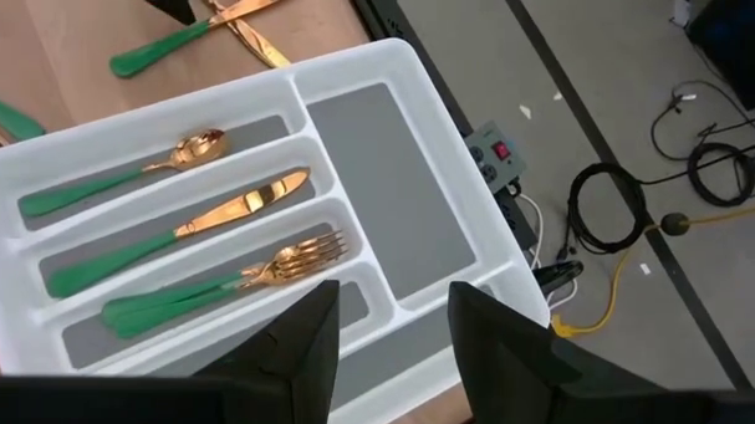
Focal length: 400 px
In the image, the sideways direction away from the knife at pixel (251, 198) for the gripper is right.
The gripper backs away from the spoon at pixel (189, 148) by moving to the right.
